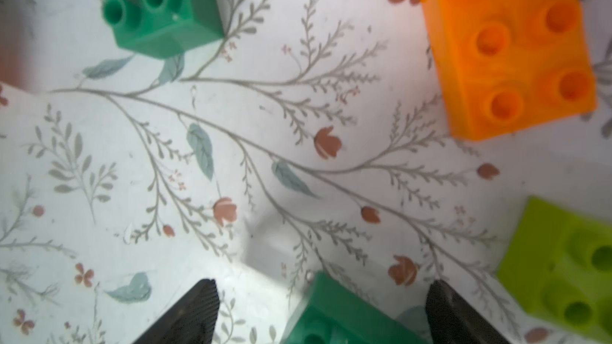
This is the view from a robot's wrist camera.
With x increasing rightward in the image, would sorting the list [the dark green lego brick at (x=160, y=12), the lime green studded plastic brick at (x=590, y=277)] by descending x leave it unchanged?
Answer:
no
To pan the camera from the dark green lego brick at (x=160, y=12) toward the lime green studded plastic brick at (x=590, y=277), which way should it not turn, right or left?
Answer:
left
